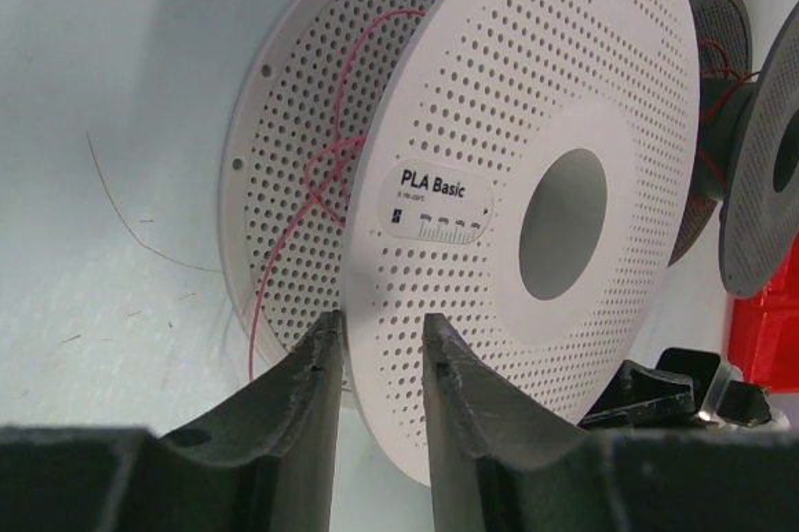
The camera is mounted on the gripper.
For the next grasp on the white perforated spool at (x=546, y=69), shift left or shift right?
Right

Estimate the camera's range to the grey spool at (x=715, y=3).
0.380 metres

Looking at the gripper, is the grey spool at (x=715, y=3) off to its left or its right?
Right

What is the forward (approach-axis) distance from the jaw tips to the white perforated spool at (x=546, y=69)?
0.071 metres

